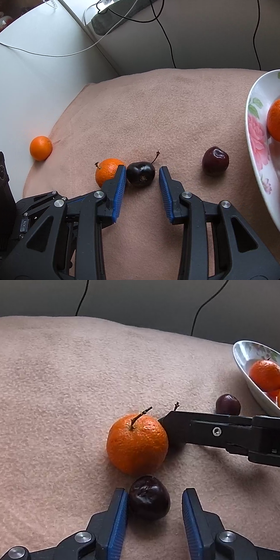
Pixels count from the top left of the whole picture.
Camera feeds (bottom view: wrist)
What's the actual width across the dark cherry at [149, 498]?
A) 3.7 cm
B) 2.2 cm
B) 2.2 cm
